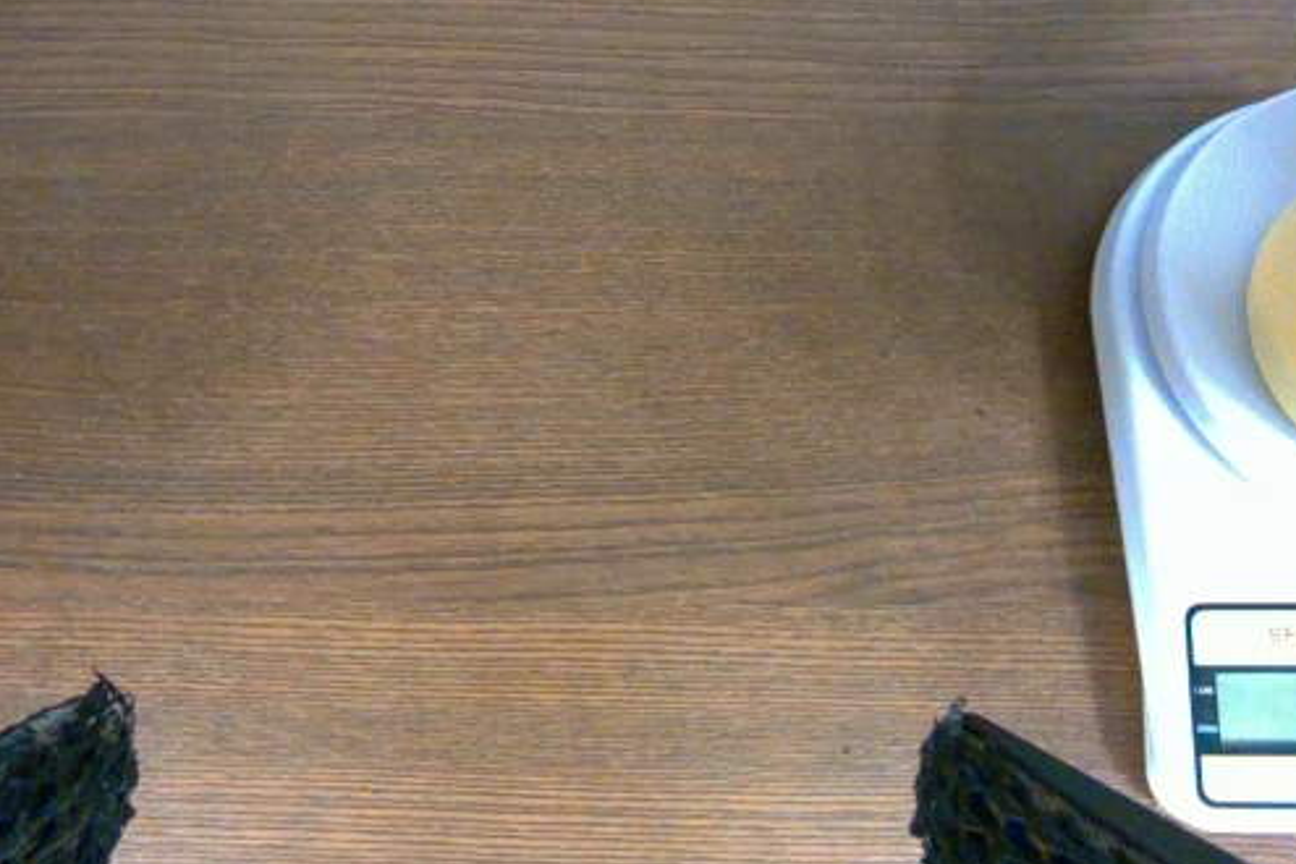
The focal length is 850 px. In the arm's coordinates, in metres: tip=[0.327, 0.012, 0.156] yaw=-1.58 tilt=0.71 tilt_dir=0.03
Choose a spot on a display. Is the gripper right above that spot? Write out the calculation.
Display: pixel (1281, 708)
Where the gripper would land: (555, 700)
Gap right in the picture: about 0.203 m
Gap up in the picture: about 0.001 m
Picture right, in the arm's axes = (cos(yaw), sin(yaw)) = (cos(-1.58), sin(-1.58)) = (-0.009, -1.000)
Picture up, in the arm's axes = (-sin(yaw), cos(yaw)) = (1.000, -0.009)
Move = gap right * picture right + gap up * picture up = 0.203 * (-0.009, -1.000) + 0.001 * (1.000, -0.009) = (-0.001, -0.203) m
Target = tip + move = (0.327, 0.012) + (-0.001, -0.203) = (0.326, -0.191) m
Distance to move = sqrt((-0.001)^2 + (-0.203)^2) = 0.203 m
Lined up (within 0.02 m)? 0.203 >= 0.02, so no
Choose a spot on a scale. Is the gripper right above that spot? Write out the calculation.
Scale: pixel (1247, 511)
Where the gripper would land: (555, 700)
Gap right in the picture: about 0.199 m
Gap up in the picture: about 0.055 m
Picture right, in the arm's axes = (cos(yaw), sin(yaw)) = (cos(-1.58), sin(-1.58)) = (-0.009, -1.000)
Picture up, in the arm's axes = (-sin(yaw), cos(yaw)) = (1.000, -0.009)
Move = gap right * picture right + gap up * picture up = 0.199 * (-0.009, -1.000) + 0.055 * (1.000, -0.009) = (0.053, -0.199) m
Target = tip + move = (0.327, 0.012) + (0.053, -0.199) = (0.380, -0.187) m
Distance to move = sqrt(0.053^2 + (-0.199)^2) = 0.206 m
Lined up (within 0.02 m)? 0.206 >= 0.02, so no
